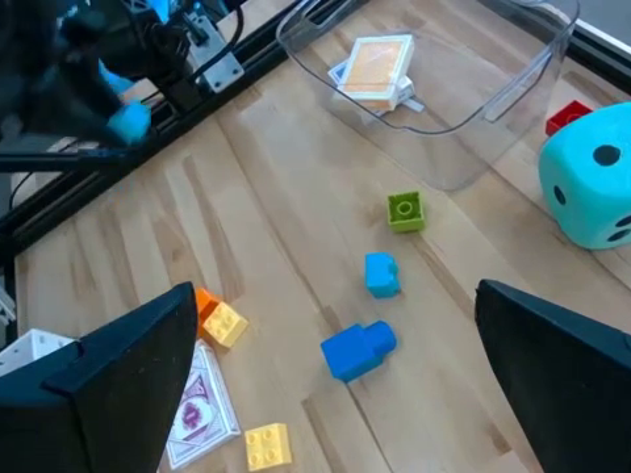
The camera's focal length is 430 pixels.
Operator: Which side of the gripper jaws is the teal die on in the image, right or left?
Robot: right
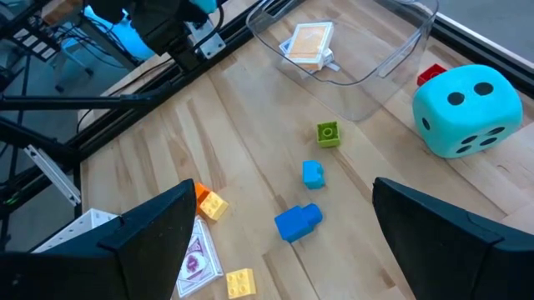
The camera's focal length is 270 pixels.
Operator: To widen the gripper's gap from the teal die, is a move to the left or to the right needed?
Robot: left
